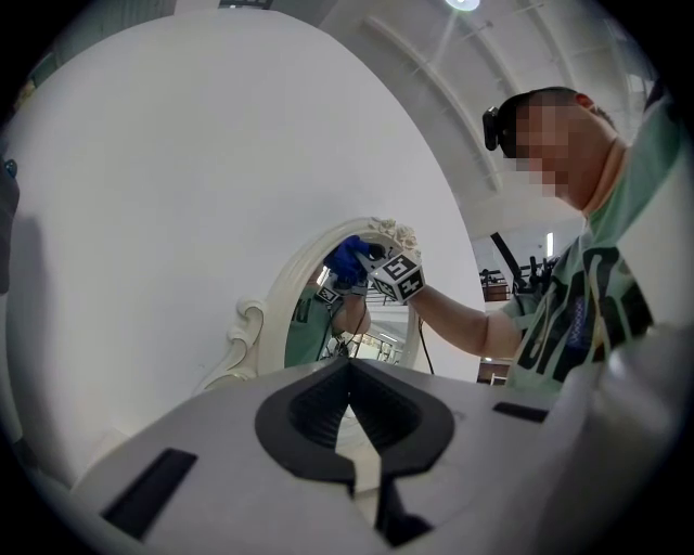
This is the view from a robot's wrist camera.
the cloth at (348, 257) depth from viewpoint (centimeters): 40
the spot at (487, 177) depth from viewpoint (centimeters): 344
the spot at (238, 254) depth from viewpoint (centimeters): 27
